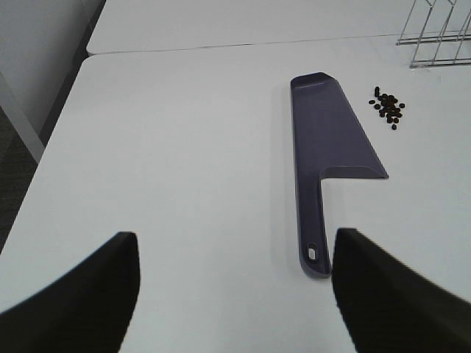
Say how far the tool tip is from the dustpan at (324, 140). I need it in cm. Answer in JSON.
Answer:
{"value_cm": 37.2}
